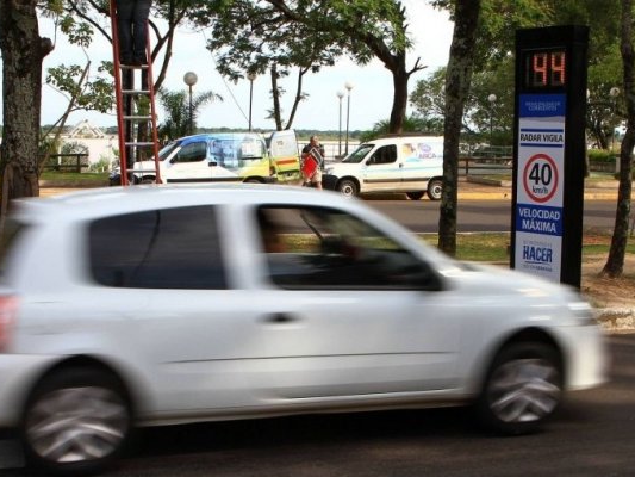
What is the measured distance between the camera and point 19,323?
4708mm

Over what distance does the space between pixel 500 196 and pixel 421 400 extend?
2493cm

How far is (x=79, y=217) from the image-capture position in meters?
5.05

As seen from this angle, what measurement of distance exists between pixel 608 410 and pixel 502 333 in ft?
4.65

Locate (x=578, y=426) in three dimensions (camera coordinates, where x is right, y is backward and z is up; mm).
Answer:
(1723, -6111, -1240)

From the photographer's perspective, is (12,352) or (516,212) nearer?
(12,352)

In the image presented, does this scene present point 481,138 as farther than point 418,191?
Yes

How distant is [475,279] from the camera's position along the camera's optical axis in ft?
18.7

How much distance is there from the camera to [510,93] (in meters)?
65.9

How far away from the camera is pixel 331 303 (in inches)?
209

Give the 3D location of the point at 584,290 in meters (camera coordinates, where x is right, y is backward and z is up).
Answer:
(3.13, -10.86, -0.61)

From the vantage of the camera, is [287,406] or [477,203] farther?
[477,203]

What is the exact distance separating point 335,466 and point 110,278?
1651mm

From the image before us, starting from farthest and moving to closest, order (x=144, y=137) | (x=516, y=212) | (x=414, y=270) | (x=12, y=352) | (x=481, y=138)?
(x=481, y=138) > (x=144, y=137) > (x=516, y=212) > (x=414, y=270) > (x=12, y=352)

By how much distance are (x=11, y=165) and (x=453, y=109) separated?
5353 millimetres

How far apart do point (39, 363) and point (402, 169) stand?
23249 mm

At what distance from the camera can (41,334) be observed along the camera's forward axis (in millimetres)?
4737

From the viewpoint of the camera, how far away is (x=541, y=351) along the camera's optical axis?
5.80 metres

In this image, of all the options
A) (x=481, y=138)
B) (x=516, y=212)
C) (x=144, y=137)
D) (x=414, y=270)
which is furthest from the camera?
(x=481, y=138)

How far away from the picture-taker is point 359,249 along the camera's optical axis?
5554 mm

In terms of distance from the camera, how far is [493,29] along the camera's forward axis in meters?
26.6

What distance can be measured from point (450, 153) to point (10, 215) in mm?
6690

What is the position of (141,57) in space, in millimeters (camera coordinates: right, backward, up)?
(-2385, -12440, 2441)
